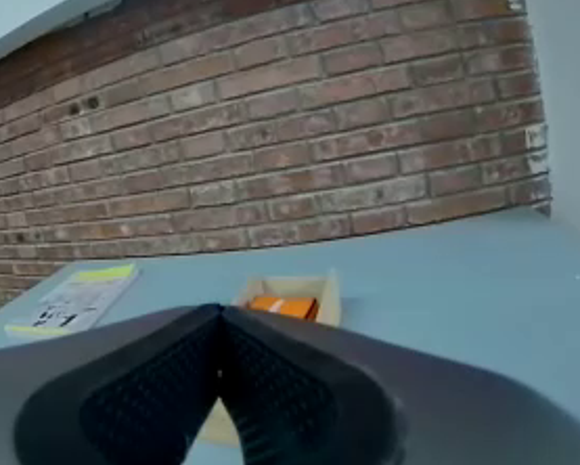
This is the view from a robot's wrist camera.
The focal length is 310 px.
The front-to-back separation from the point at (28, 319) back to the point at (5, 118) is 7.4 in.
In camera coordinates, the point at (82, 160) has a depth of 28.8 in.
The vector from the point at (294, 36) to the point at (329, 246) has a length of 18.2 in.
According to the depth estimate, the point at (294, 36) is 23.1 in from the camera.
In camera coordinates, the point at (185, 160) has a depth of 27.8 in.
